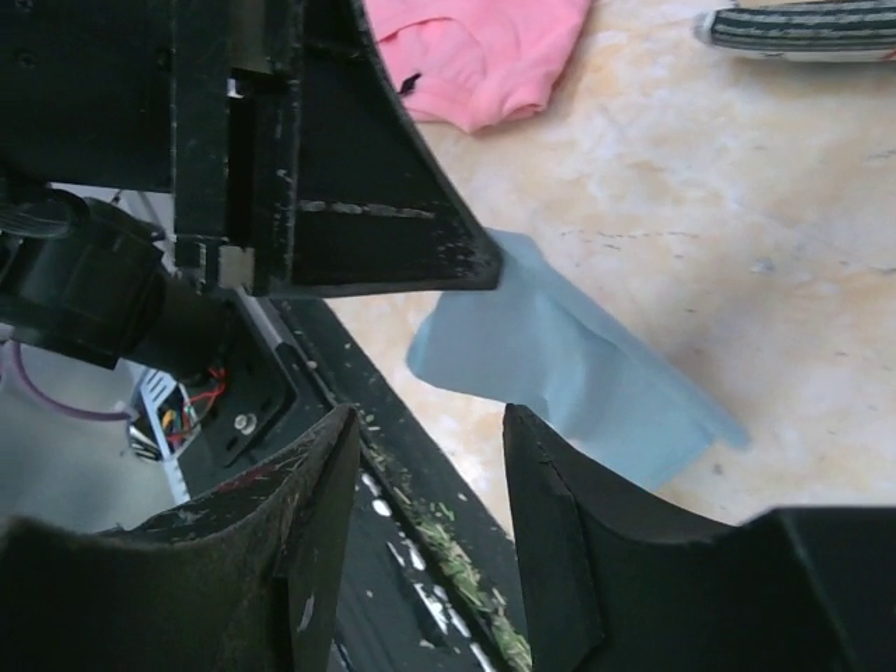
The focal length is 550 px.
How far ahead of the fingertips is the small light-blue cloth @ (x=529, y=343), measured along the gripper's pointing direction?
5.1 centimeters
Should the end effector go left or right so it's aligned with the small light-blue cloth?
Right
